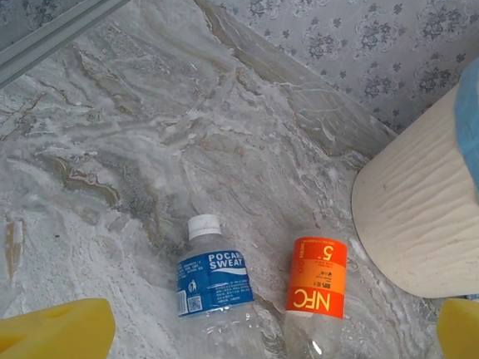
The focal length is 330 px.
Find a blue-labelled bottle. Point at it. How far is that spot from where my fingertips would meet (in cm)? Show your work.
Where the fingertips would meet: pixel (274, 317), depth ≈ 9.3 cm
Blue-labelled bottle: pixel (214, 282), depth ≈ 27.4 cm
Ahead = object depth − fingertip depth = 27.4 − 9.3 = 18.1 cm
Right of the fingertips ≈ -4.8 cm
Down from the fingertips ≈ 3.8 cm
Total distance = √(ahead² + right² + down²) = √(18.1² + (-4.8)² + 3.8²) = 19.1 cm
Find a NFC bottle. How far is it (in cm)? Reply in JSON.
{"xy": [316, 282], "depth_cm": 31.8}
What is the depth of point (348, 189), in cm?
46.5
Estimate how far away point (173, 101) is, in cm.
40.4
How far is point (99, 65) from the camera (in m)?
0.383
